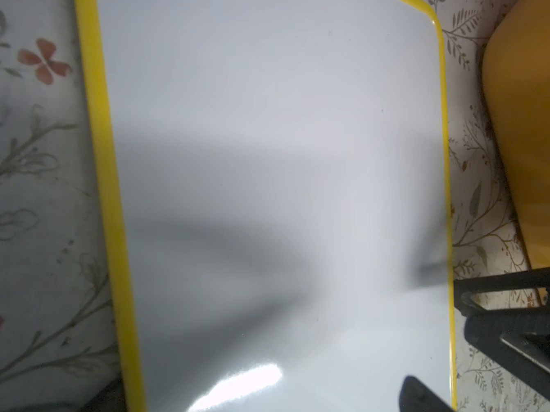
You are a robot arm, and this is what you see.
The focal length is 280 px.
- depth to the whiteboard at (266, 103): 116mm
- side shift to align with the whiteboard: right by 2mm
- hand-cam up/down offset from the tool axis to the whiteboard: up by 82mm
